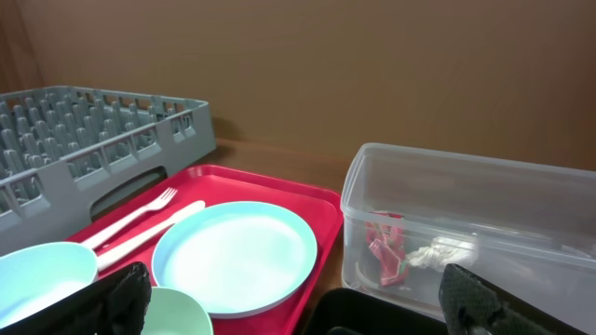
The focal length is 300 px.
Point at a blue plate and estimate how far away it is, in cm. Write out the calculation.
Pixel: (235, 256)
Edges: (152, 260), (315, 260)
Apparent size = 315 − 152 = 163 px
True size ≈ 17.8 cm
Distance = focal length × true size / apparent size = 300 × 17.8 / 163 = 32.8 cm
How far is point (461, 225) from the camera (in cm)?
41.5
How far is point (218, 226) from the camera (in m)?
0.406
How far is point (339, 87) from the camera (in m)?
0.580
